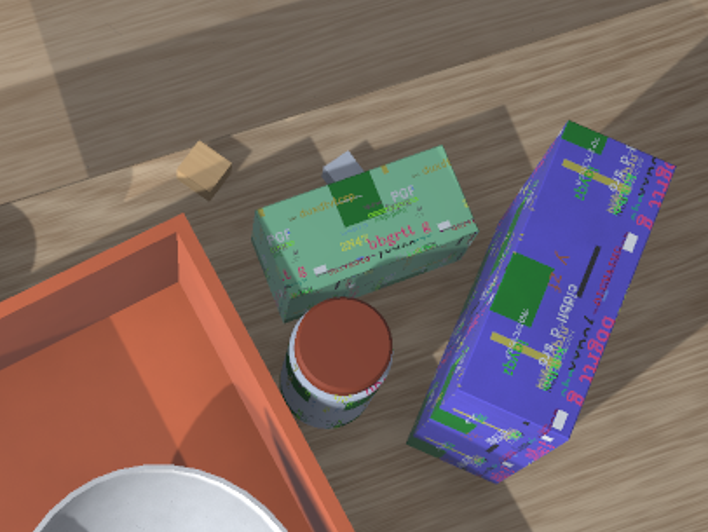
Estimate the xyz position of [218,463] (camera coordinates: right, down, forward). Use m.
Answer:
(-0.085, 0.125, 0.962)

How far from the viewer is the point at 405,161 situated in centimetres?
95.5

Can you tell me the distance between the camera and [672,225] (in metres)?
1.037

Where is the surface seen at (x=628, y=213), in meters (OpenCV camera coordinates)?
(0.147, -0.028, 0.826)

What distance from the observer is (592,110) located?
3.453 feet

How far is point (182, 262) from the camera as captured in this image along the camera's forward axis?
36.39 inches

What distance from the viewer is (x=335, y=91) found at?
189.5 centimetres

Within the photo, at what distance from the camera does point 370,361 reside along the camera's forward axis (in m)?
0.862

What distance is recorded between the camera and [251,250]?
39.48 inches

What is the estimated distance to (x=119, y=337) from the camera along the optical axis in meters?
0.976

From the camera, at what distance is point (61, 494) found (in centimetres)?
94.7
